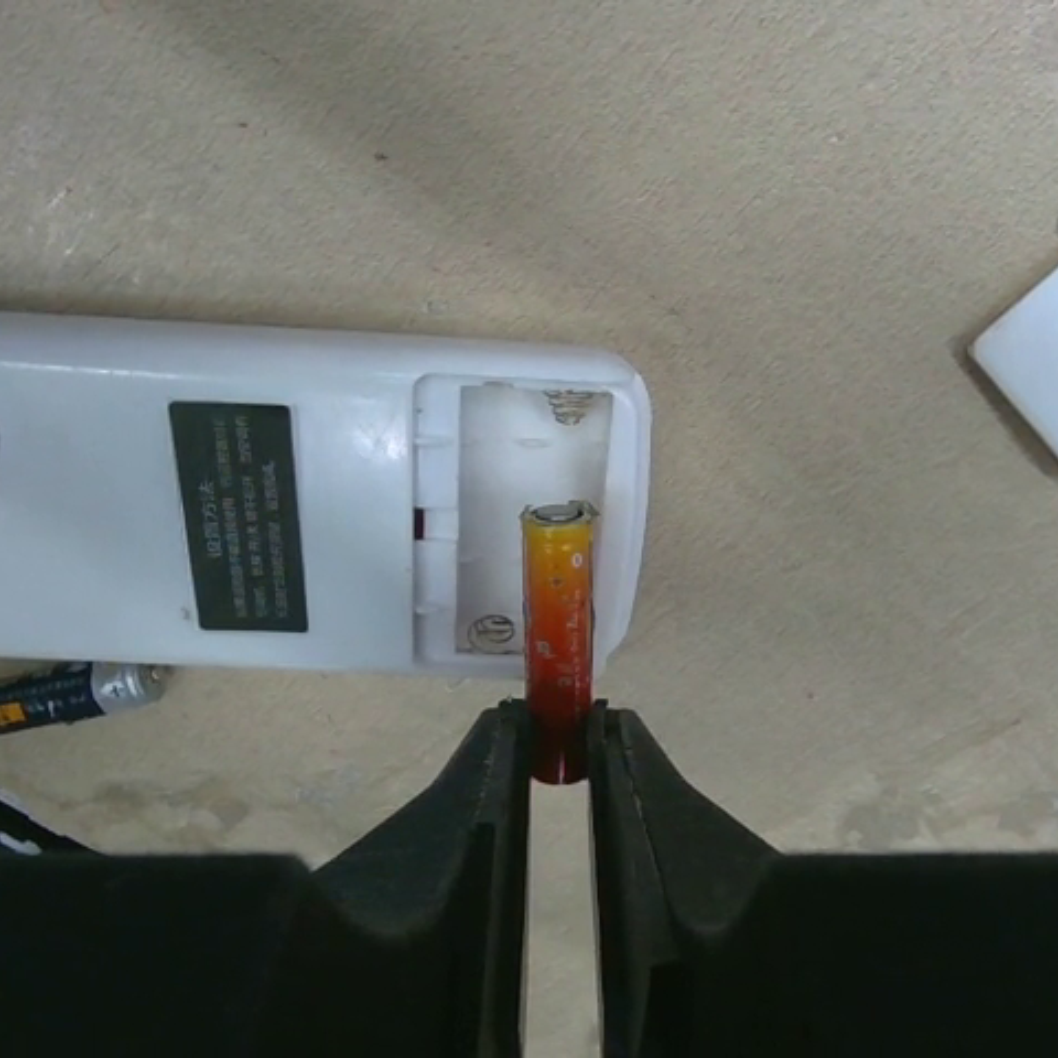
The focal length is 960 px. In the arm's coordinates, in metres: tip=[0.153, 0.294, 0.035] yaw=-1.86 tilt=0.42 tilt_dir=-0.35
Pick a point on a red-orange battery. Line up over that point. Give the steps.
Red-orange battery: pixel (560, 527)
Spot straight below the gripper: (563, 711)
Gap right in the picture: about 0.000 m
Gap up in the picture: about 0.034 m
Picture right, in the arm's axes = (cos(yaw), sin(yaw)) = (cos(-1.86), sin(-1.86)) = (-0.285, -0.958)
Picture up, in the arm's axes = (-sin(yaw), cos(yaw)) = (0.958, -0.285)
Move = gap right * picture right + gap up * picture up = 0.000 * (-0.285, -0.958) + 0.034 * (0.958, -0.285) = (0.033, -0.010) m
Target = tip + move = (0.153, 0.294) + (0.033, -0.010) = (0.186, 0.284) m
Length of the move = sqrt(0.033^2 + (-0.010)^2) = 0.034 m
Lined up to begin with (within 0.02 m)? 0.034 >= 0.02, so no
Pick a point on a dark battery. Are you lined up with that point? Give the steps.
Dark battery: pixel (73, 693)
Spot straight below the gripper: (563, 711)
Gap right in the picture: about -0.083 m
Gap up in the picture: about -0.005 m
Picture right, in the arm's axes = (cos(yaw), sin(yaw)) = (cos(-1.86), sin(-1.86)) = (-0.285, -0.958)
Picture up, in the arm's axes = (-sin(yaw), cos(yaw)) = (0.958, -0.285)
Move = gap right * picture right + gap up * picture up = -0.083 * (-0.285, -0.958) + (-0.005) * (0.958, -0.285) = (0.019, 0.081) m
Target = tip + move = (0.153, 0.294) + (0.019, 0.081) = (0.172, 0.375) m
Length of the move = sqrt(0.019^2 + 0.081^2) = 0.083 m
Lined up (within 0.02 m)? 0.083 >= 0.02, so no
